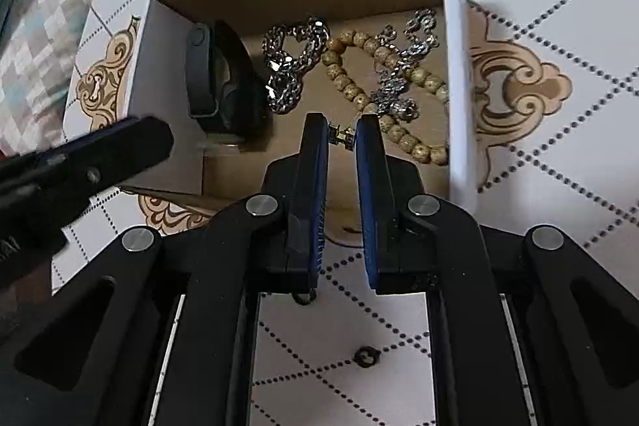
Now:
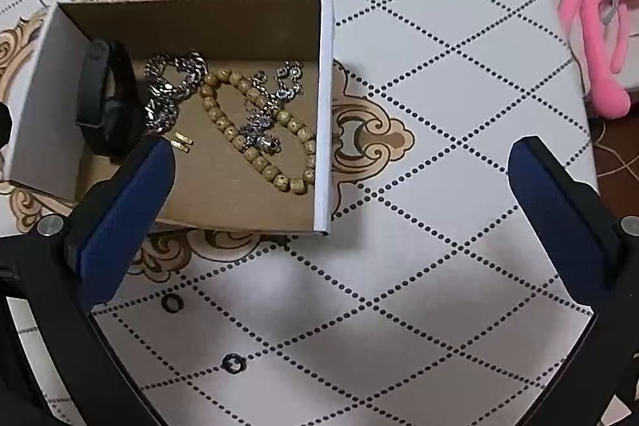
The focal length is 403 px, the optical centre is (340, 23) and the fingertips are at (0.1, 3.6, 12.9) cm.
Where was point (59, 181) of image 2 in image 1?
[180, 177]
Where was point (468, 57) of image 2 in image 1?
out of view
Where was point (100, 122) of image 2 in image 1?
[214, 110]
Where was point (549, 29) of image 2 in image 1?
out of view
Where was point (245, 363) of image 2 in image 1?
[378, 356]
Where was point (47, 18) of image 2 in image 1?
[145, 14]
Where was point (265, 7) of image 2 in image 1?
out of view
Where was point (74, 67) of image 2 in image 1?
[178, 58]
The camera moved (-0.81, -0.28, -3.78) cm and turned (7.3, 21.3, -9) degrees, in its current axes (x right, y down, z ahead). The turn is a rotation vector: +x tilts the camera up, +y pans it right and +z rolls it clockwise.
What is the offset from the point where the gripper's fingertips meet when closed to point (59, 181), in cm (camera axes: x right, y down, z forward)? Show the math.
Same point in image 1: (180, 177)
Lens distortion: too large to triangulate
Estimated depth ~ 19.7 cm
Right of the camera ~ -18.1 cm
Down from the camera ~ 10.1 cm
From the fingertips = (right, down, depth) - fingertips = (-18.1, 10.1, 19.7) - (0.1, 3.6, 12.9) = (-18.2, 6.5, 6.8) cm
Would the fingertips close on that exact spot? no
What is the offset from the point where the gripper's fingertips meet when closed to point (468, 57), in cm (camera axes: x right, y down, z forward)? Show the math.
Same point in image 1: out of view, so can't triangulate
Estimated depth ~ 27.3 cm
Right of the camera ~ 9.0 cm
Down from the camera ~ 2.3 cm
From the fingertips = (right, down, depth) - fingertips = (9.0, 2.3, 27.3) - (0.1, 3.6, 12.9) = (8.9, -1.3, 14.4) cm
Would the fingertips close on that exact spot? no
